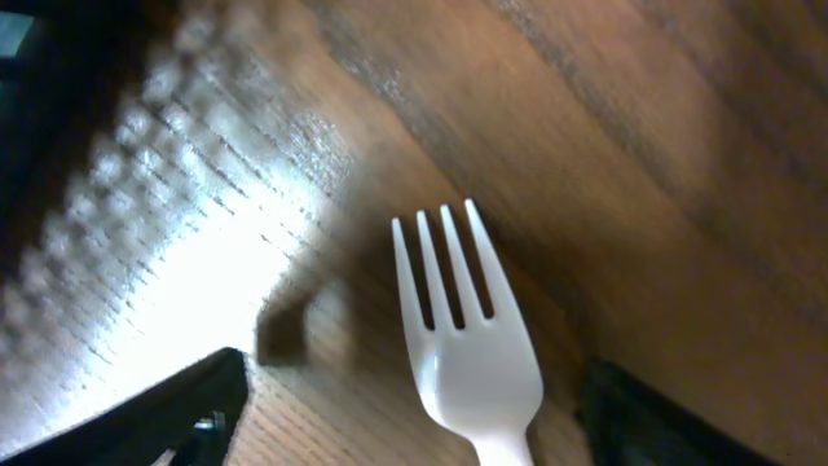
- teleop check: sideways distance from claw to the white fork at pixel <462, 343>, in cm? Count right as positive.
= 1.2
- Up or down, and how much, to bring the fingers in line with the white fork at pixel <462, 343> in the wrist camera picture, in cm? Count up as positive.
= 0.9
